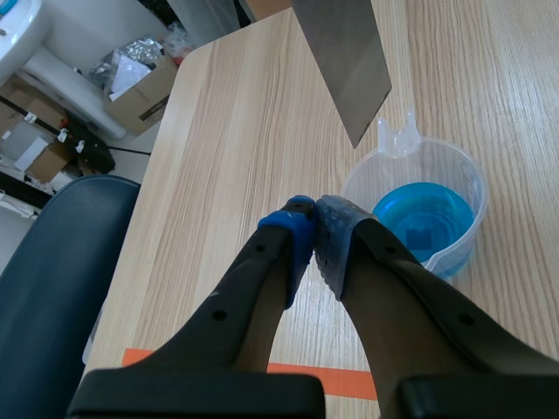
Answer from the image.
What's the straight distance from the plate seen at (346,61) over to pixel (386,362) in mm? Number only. 119
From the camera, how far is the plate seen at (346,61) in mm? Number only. 146
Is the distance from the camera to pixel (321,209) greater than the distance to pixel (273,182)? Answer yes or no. No.
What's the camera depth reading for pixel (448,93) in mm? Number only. 343
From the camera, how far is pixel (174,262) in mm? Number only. 418
